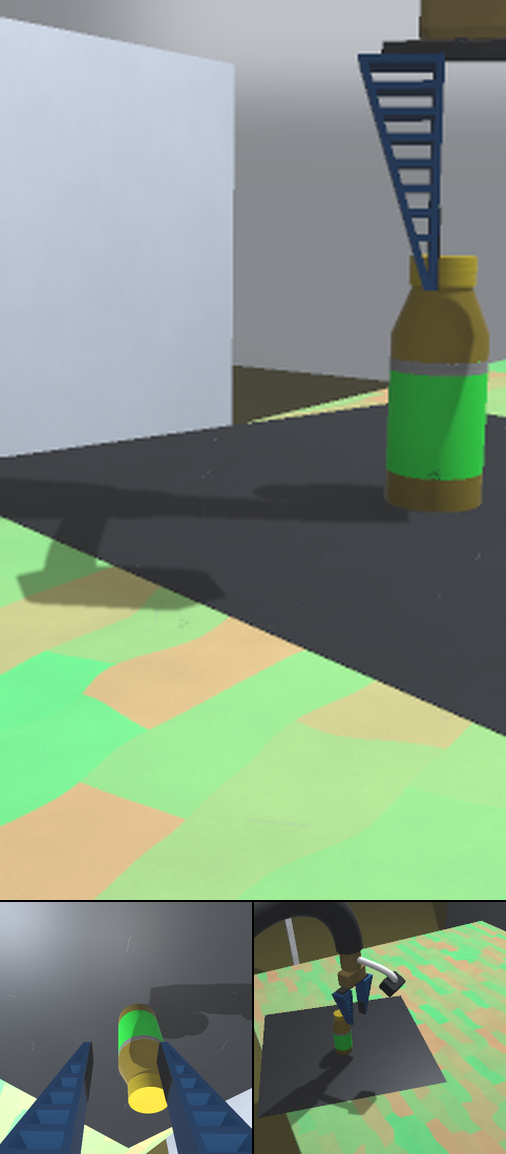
As seen in the photo, which lies farther from the camera: pixel <160, 968> or the bottle located at <141, 1058>? pixel <160, 968>
From this vantage point, how far off is pixel <155, 1141> in metres? Just the number. 0.390
Depth-wise, pixel <127, 975> or pixel <248, 1064>: which comes first? pixel <127, 975>
